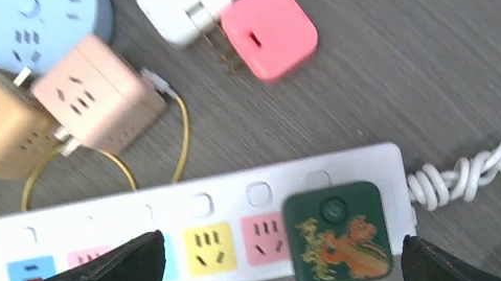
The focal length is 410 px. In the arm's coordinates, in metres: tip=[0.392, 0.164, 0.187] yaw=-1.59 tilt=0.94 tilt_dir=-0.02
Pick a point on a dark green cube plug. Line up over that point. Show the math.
Dark green cube plug: pixel (336, 225)
Spot straight below the gripper: (283, 235)
Offset right in the picture ≈ 0.030 m
Offset up in the picture ≈ 0.006 m
Picture right, in the arm's axes = (cos(yaw), sin(yaw)) = (cos(-1.59), sin(-1.59)) = (-0.019, -1.000)
Picture up, in the arm's axes = (-sin(yaw), cos(yaw)) = (1.000, -0.019)
Move = offset right × picture right + offset up × picture up = 0.030 × (-0.019, -1.000) + 0.006 × (1.000, -0.019) = (0.005, -0.030) m
Goal = tip + move = (0.392, 0.164) + (0.005, -0.030) = (0.397, 0.134) m
Distance to move = √(0.005² + (-0.030)²) = 0.030 m
Lined up already (within 0.02 m)? 0.030 ≥ 0.02, so no
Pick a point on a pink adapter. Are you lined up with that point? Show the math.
Pink adapter: pixel (271, 32)
Spot straight below the gripper: (283, 235)
Offset right in the picture ≈ -0.011 m
Offset up in the picture ≈ 0.148 m
Picture right, in the arm's axes = (cos(yaw), sin(yaw)) = (cos(-1.59), sin(-1.59)) = (-0.019, -1.000)
Picture up, in the arm's axes = (-sin(yaw), cos(yaw)) = (1.000, -0.019)
Move = offset right × picture right + offset up × picture up = -0.011 × (-0.019, -1.000) + 0.148 × (1.000, -0.019) = (0.148, 0.008) m
Goal = tip + move = (0.392, 0.164) + (0.148, 0.008) = (0.540, 0.172) m
Distance to move = √(0.148² + 0.008²) = 0.148 m
Lined up (within 0.02 m)? 0.148 ≥ 0.02, so no
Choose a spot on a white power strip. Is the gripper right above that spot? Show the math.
White power strip: pixel (31, 246)
Spot straight below the gripper: (283, 235)
Offset right in the picture ≈ -0.177 m
Offset up in the picture ≈ -0.010 m
Picture right, in the arm's axes = (cos(yaw), sin(yaw)) = (cos(-1.59), sin(-1.59)) = (-0.019, -1.000)
Picture up, in the arm's axes = (-sin(yaw), cos(yaw)) = (1.000, -0.019)
Move = offset right × picture right + offset up × picture up = -0.177 × (-0.019, -1.000) + (-0.010) × (1.000, -0.019) = (-0.007, 0.177) m
Goal = tip + move = (0.392, 0.164) + (-0.007, 0.177) = (0.385, 0.341) m
Distance to move = √((-0.007)² + 0.177²) = 0.177 m
Lined up (within 0.02 m)? 0.177 ≥ 0.02, so no
